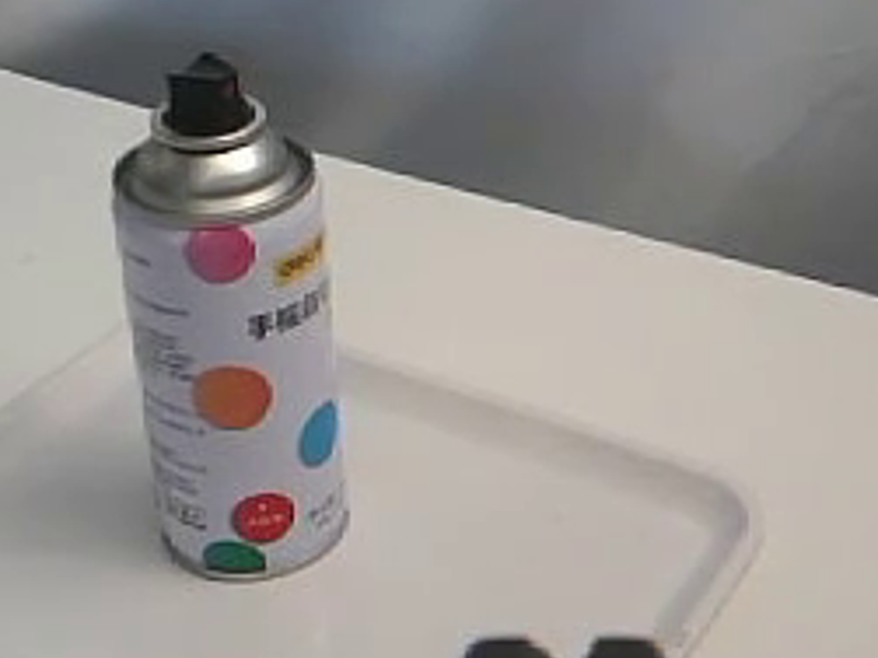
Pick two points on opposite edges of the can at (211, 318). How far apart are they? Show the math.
Physical size ≈ 5.6 cm
Opposite edges: (134, 330), (331, 301)
Apparent size = sqrt((331 - 134)^2 + (330 - 301)^2) = 199 px
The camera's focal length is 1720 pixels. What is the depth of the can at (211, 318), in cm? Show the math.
Depth = focal length * physical size / apparent size = 1720 * 5.6 / 199 = 48.4 cm
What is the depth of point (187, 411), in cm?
49.9
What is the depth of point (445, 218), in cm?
74.3
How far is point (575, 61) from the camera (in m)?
0.91
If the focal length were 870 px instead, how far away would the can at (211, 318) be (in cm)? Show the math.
Depth = focal length * physical size / apparent size = 870 * 5.6 / 199 = 24.5 cm
